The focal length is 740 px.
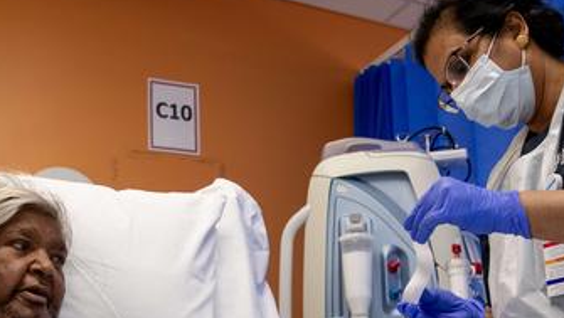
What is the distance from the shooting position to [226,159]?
2.81m

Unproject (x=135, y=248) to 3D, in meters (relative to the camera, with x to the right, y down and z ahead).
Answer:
(-0.33, 0.20, 1.62)

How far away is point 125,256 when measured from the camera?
1594 millimetres

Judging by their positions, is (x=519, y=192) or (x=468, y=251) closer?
(x=519, y=192)

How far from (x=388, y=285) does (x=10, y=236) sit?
0.89 metres

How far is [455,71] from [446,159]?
530 mm

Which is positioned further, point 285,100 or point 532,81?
point 285,100

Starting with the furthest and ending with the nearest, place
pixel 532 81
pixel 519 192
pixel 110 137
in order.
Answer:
pixel 110 137
pixel 532 81
pixel 519 192

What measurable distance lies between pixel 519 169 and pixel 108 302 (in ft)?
2.87

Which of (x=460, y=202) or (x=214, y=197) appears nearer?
(x=460, y=202)

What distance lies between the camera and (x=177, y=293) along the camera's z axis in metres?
1.57

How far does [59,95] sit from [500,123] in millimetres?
1653

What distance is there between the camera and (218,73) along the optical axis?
9.54 ft

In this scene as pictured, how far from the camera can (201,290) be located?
1.61 metres

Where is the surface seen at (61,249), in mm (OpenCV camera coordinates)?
(-457, 188, 1502)

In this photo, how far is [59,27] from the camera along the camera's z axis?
8.71 ft

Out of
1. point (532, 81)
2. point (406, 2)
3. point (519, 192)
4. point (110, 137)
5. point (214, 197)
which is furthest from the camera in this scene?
point (406, 2)

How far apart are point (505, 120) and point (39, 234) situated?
0.95 metres

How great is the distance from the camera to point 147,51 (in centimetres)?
279

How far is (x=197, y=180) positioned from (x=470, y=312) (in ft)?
4.77

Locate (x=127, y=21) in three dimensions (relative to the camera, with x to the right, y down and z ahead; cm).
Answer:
(-58, -52, 279)

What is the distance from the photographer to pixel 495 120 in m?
1.45

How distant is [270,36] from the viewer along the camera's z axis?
10.1ft
